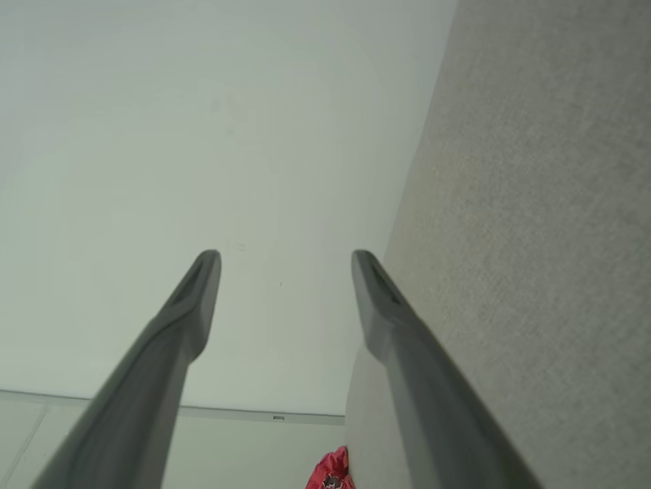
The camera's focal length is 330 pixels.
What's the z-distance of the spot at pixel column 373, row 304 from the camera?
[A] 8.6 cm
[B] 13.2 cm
A
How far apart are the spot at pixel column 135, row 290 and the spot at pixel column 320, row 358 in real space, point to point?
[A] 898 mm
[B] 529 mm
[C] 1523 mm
B
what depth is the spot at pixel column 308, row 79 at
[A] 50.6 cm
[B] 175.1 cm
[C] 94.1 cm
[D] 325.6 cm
A
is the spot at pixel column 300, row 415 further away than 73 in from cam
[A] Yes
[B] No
B
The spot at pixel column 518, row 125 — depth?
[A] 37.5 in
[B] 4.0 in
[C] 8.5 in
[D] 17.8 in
C
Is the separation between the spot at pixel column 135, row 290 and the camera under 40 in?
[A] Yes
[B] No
A
